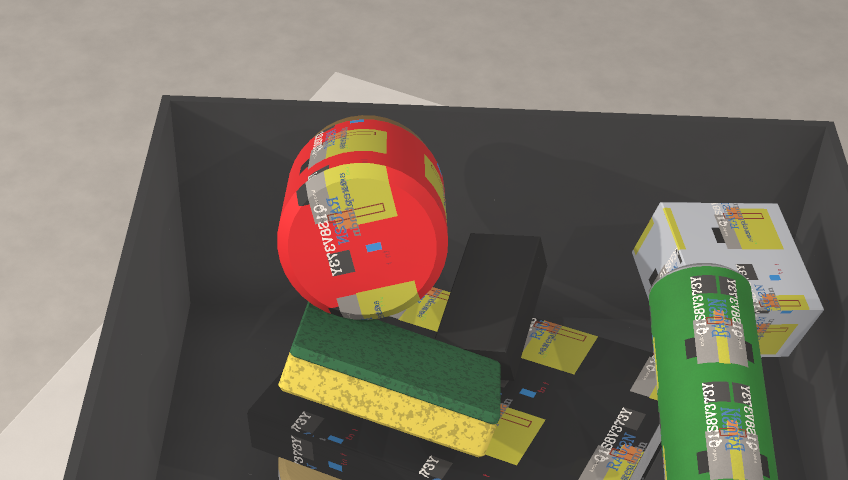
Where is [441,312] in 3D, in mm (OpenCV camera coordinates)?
(10, 43, 846)

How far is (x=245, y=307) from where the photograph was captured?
956 mm

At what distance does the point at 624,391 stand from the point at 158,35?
1920 millimetres

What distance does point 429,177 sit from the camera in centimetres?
75.5

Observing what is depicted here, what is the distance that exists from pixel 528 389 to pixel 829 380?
17.9 centimetres

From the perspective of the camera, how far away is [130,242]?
0.75 metres

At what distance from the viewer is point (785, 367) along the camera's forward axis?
0.92m

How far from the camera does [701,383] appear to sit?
691 millimetres

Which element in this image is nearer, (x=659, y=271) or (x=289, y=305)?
(x=659, y=271)

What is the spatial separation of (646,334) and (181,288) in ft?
1.00

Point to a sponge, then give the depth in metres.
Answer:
(396, 379), 0.709 metres

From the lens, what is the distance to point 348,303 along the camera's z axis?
74.9 cm

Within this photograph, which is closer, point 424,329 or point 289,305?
point 424,329

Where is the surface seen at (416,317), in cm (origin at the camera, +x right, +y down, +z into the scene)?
(-0.4, 4.6, 84.3)

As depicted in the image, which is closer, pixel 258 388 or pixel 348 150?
pixel 348 150

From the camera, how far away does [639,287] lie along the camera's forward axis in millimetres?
941

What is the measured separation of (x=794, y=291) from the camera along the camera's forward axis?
0.80 meters

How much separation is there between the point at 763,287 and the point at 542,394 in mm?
136
